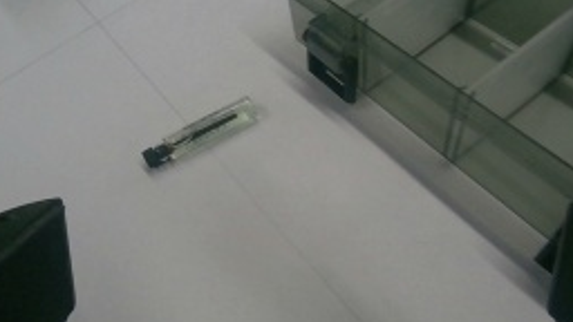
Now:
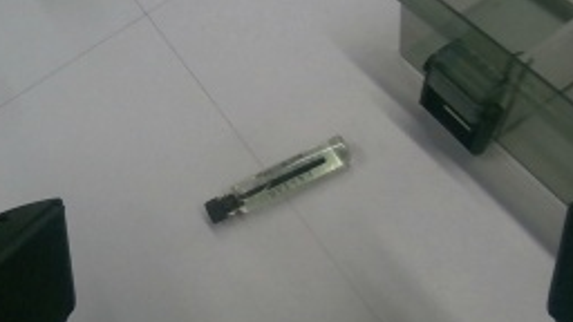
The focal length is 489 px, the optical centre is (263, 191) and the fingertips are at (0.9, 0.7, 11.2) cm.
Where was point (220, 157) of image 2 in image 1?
[155, 120]
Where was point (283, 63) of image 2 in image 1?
[206, 51]
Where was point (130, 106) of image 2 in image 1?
[85, 89]
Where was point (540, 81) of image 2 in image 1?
[376, 35]
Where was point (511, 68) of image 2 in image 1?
[356, 27]
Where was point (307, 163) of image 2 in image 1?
[222, 118]
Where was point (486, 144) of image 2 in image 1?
[356, 94]
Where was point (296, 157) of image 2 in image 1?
[213, 113]
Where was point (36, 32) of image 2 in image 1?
[6, 40]
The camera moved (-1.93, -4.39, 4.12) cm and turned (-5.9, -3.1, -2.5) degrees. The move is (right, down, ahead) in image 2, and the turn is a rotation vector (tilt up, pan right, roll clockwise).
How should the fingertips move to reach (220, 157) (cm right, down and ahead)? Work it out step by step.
Same point in image 1: (155, 120)
Lens distortion: small
With the camera's turn undone = (155, 120) rotated by (5.9, 3.1, 2.5) degrees = (185, 64)
Shift in y = 64 - 157 = -93 px
Pixels from centre = 64 - 191 = -127 px
Depth = (focal length * move down - pixels from centre * move ahead) / shift = (489 * (-4.39) - (-127) * 4.12) / (-93) = (-2146.71 - (-523.24)) / (-93) = -1623.47 / (-93) = 17.5 cm
Right of the camera = (x - centre x) * depth / focal length = (220 - 263) * 17.5 / 489 = -1.5 cm
Down from the camera = (y - centre y) * depth / focal length = (157 - 191) * 17.5 / 489 = -1.2 cm
Offset = (right, down, depth) - fingertips = (-1.5, -1.2, 17.5) - (0.9, 0.7, 11.2) = (-2.4, -1.9, 6.3) cm
Between the fingers? no
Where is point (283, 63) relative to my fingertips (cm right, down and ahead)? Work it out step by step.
Same point in image 1: (206, 51)
Lens distortion: small
With the camera's turn undone = (206, 51) rotated by (5.9, 3.1, 2.5) degrees = (239, -6)
Shift in y = -6 - 63 = -69 px
Pixels from centre = -6 - 191 = -197 px
Depth = (focal length * move down - pixels from centre * move ahead) / shift = (489 * (-4.39) - (-197) * 4.12) / (-69) = (-2146.71 - (-811.64)) / (-69) = -1335.07 / (-69) = 19.3 cm
Right of the camera = (x - centre x) * depth / focal length = (283 - 263) * 19.3 / 489 = 0.8 cm
Down from the camera = (y - centre y) * depth / focal length = (63 - 191) * 19.3 / 489 = -5.1 cm
Offset = (right, down, depth) - fingertips = (0.8, -5.1, 19.3) - (0.9, 0.7, 11.2) = (-0.1, -5.8, 8.1) cm
Between the fingers? no
